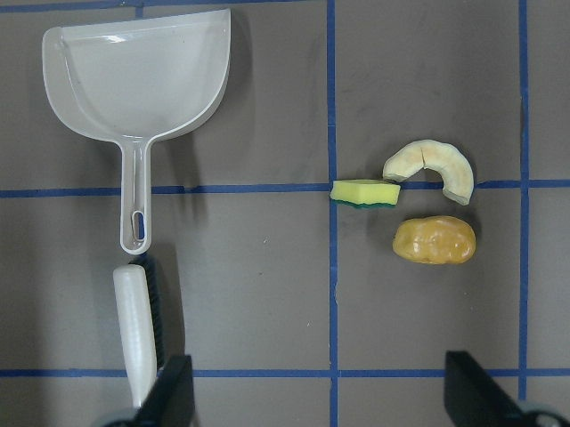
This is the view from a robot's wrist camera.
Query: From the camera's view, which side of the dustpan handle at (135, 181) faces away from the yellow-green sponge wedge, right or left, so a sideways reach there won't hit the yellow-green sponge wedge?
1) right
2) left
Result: 2
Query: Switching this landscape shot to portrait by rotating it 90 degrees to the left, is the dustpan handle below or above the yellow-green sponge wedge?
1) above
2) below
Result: 2
